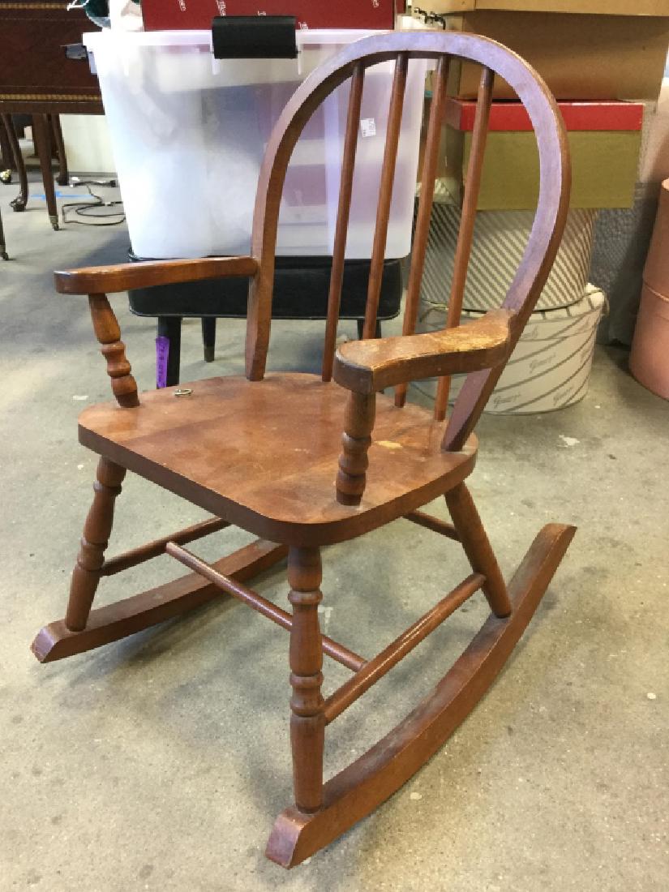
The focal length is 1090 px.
Question: Compute the depth of the red lid seen at x=568, y=109 in camera coordinates. (in meters) No need to be exact.
Answer: 1.7m

Question: Along the viewing direction, how far away is the cardboard box seen at x=520, y=156 in meters? No need to be exact.
Answer: 1.7m

Question: 1m — is the white plastic storage bin closer than that to the camera? Write 1 for yes and 0 for no.
Answer: 0

Question: Work out how far pixel x=585, y=418 is from the camera's viewpoint. (in meters) No need to be exact.
Answer: 1.9m

Question: For my depth test, please say which of pixel x=371, y=0 and pixel x=613, y=42 is the farther object.
Answer: pixel x=613, y=42

Question: From where this photo was taken, how far away is pixel x=546, y=551 in meters? No need to be exact.
Answer: 1.4m

